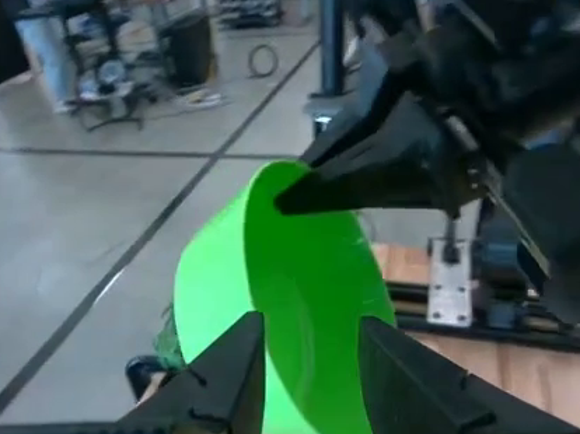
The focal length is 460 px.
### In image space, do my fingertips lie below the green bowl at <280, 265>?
yes

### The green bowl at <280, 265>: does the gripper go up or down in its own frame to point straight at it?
down

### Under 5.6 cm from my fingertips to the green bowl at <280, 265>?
no

